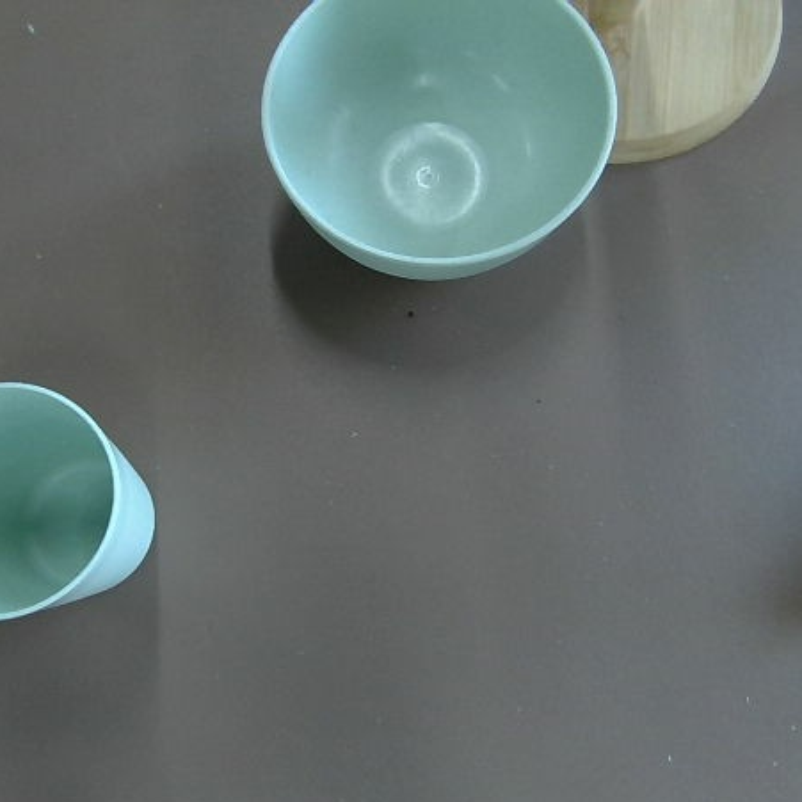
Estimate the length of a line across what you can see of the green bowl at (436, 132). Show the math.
Physical size: about 13.0 cm
Opposite edges: (265, 139), (612, 139)
Size in the image = 612 - 265 = 347 px
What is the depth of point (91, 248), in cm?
37.1
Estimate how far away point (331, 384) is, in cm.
35.0
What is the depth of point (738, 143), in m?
0.36
